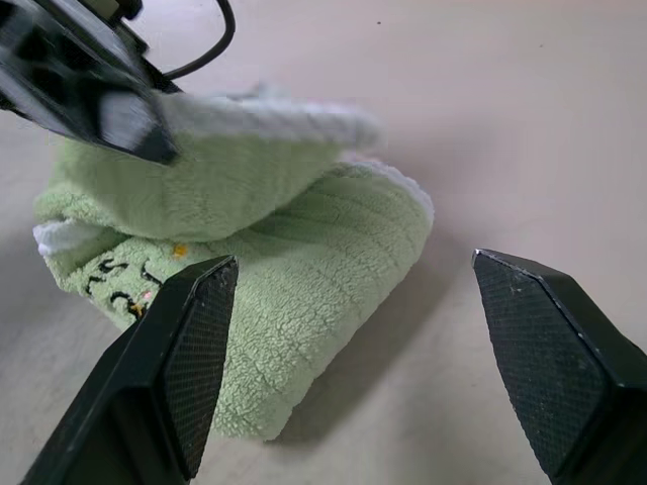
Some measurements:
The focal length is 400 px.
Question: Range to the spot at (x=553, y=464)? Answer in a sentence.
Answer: The distance from the camera to the spot at (x=553, y=464) comes out to 2.7 inches.

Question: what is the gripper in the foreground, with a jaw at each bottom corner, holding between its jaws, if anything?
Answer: Nothing, jaws are open

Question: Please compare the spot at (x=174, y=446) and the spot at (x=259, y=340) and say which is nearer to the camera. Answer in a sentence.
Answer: When the spot at (x=174, y=446) and the spot at (x=259, y=340) are compared by distance to the camera, the closer is the spot at (x=174, y=446).

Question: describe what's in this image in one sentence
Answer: A light green towel with white edging and a small embroidered face lies folded on a pale surface, with a second gripper at the upper left over it and the camera's own black gripper jaws open in the foreground.

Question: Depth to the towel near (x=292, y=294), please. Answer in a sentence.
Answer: The image puts the towel near (x=292, y=294) at a depth of 5.6 inches.

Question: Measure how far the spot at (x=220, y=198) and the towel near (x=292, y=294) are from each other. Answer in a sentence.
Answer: A string stretched from the spot at (x=220, y=198) to the towel near (x=292, y=294) would measure 1.7 inches.

